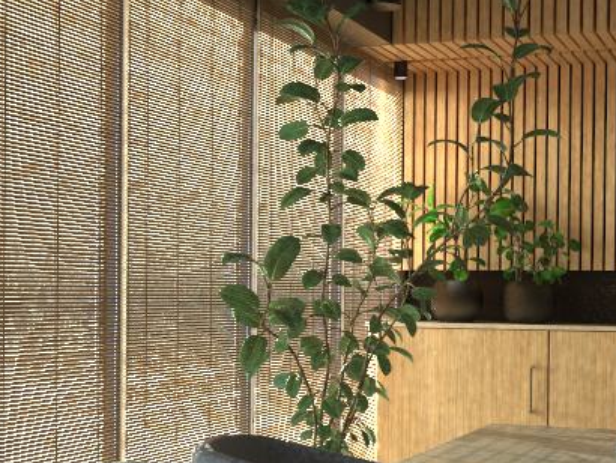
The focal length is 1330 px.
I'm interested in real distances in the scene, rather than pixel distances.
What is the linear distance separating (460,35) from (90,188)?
3.52 metres

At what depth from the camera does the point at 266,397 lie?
7241 millimetres

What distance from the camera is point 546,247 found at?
903cm

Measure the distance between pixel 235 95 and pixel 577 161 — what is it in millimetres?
3348

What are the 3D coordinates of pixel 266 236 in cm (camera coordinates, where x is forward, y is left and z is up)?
(726, 23, -3)

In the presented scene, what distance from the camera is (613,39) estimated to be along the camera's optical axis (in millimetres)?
8495

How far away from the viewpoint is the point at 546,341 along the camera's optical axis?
8.75 metres

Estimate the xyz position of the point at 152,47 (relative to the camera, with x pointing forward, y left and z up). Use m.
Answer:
(5.99, 0.70, 0.82)

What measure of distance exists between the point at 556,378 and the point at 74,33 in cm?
459

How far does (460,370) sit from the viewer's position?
29.3 feet

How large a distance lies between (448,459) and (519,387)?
178 inches

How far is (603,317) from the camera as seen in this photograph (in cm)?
943

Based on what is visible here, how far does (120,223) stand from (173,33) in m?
1.00

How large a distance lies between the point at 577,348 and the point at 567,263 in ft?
2.78

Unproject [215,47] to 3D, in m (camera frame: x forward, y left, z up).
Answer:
(6.66, 0.46, 0.91)

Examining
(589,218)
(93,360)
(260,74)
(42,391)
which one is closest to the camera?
(42,391)

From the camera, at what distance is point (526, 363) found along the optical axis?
28.8 feet

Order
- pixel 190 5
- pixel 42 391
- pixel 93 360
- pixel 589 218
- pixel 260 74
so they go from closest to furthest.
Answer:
pixel 42 391, pixel 93 360, pixel 190 5, pixel 260 74, pixel 589 218

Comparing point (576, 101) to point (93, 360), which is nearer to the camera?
point (93, 360)

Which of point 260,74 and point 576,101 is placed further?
point 576,101

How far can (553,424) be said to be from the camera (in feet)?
28.6

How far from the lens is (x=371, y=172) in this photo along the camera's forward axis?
29.8 feet

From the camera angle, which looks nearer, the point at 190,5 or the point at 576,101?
the point at 190,5
